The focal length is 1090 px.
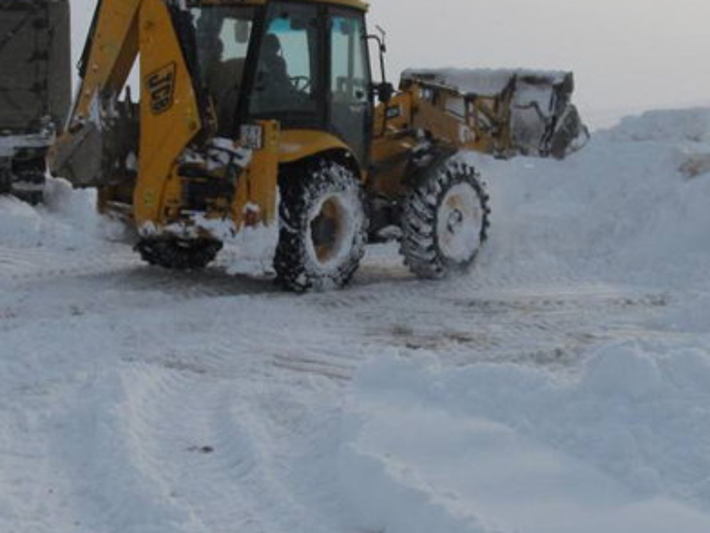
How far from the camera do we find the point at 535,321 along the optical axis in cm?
875

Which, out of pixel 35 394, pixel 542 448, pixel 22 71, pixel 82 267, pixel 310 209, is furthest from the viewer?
pixel 22 71

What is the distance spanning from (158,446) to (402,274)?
6670 mm

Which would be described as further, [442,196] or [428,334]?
[442,196]

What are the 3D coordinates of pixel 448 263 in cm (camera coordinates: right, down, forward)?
(94, -3, 1108)

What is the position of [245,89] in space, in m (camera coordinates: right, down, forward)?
(-0.95, -1.54, 9.42)

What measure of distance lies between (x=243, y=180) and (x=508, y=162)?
25.5 ft

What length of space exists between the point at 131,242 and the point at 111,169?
982mm

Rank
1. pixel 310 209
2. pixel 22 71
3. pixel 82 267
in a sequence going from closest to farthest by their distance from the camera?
1. pixel 310 209
2. pixel 82 267
3. pixel 22 71

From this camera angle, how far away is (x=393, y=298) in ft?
32.2

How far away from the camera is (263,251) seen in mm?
9242

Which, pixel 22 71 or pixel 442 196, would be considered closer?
pixel 442 196

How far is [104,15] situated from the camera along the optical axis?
9841 millimetres

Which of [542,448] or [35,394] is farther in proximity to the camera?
[35,394]

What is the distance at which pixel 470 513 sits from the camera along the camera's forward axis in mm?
3805

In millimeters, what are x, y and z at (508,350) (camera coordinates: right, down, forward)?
(1035, 571, 7480)

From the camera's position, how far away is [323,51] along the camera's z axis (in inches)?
388

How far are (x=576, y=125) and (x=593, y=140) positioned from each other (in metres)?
0.81

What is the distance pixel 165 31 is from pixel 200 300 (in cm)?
232

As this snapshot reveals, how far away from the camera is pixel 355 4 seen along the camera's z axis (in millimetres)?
10057

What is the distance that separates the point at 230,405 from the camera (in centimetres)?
578

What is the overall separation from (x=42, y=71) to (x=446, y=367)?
33.7ft

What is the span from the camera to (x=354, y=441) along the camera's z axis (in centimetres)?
474
